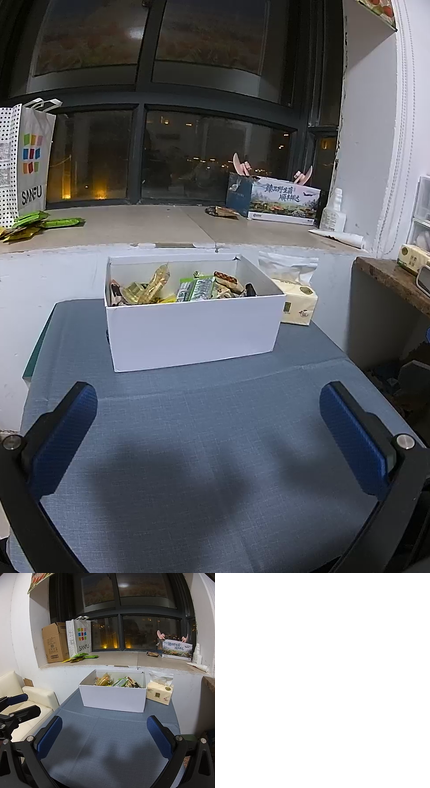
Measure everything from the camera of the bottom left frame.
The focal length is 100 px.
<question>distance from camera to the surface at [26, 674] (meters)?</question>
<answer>Roughly 0.978 m.</answer>
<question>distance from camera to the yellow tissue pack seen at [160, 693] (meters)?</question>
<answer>Roughly 0.424 m.</answer>
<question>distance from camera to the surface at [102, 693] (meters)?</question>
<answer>Roughly 0.410 m.</answer>
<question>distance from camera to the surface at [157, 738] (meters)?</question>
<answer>Roughly 0.078 m.</answer>
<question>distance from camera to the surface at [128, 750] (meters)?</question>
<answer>Roughly 0.253 m.</answer>
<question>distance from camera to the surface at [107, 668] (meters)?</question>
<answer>Roughly 0.635 m.</answer>
